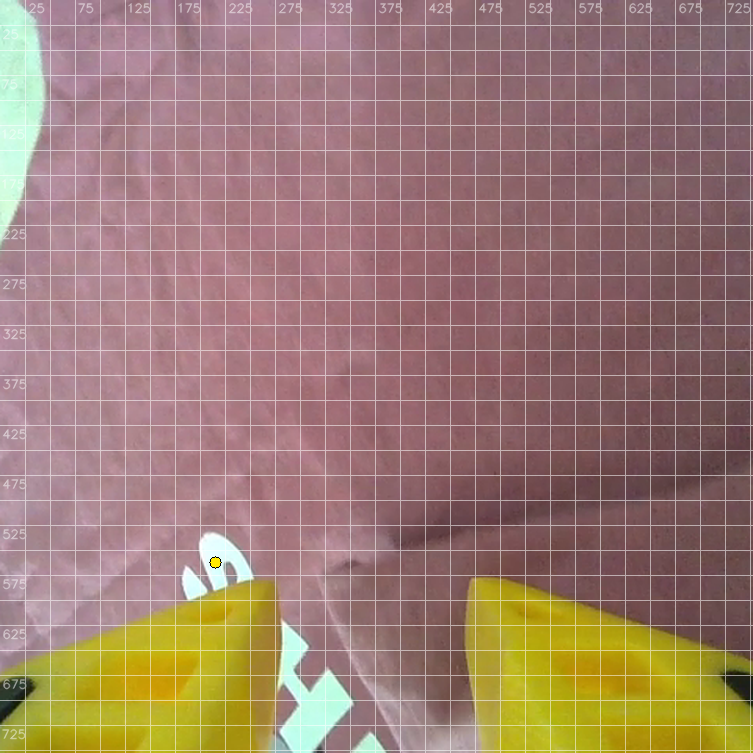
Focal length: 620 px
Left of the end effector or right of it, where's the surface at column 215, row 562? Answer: Left
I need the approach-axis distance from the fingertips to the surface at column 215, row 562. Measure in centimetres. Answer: ~6.5 centimetres
